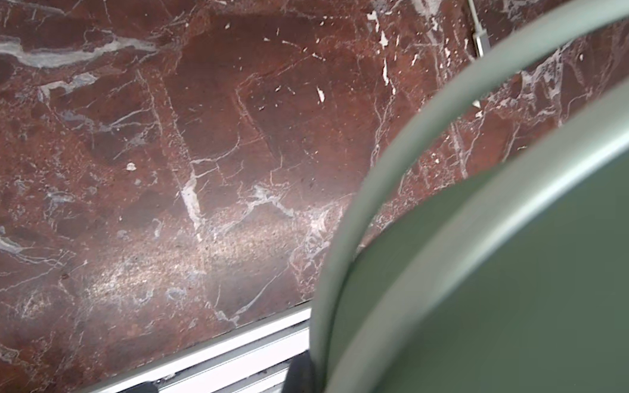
[request] Camera distance of point (439, 169)? No need to be exact.
[reply] Its depth is about 44 cm.
[request] Along the viewing direction, how far away is point (90, 102)? No need to be exact.
[reply] Point (90, 102) sits about 28 cm away.
[request] Tell me the distance from the camera to point (354, 165). No need to be exact.
[reply] The camera is 39 cm from point (354, 165).
[request] What's the camera's distance to point (129, 225)? No need to be exact.
[reply] About 31 cm.
[request] Looking at this photo, what's the depth of point (108, 303)? No need to be exact.
[reply] 32 cm or so.
[request] Compute the norm of the vector from point (143, 247) to point (194, 344). No need to be exact.
[reply] Roughly 9 cm in a straight line.
[request] How far away from the viewer does point (143, 247) sit? No need to be exact.
[reply] 32 cm, roughly.
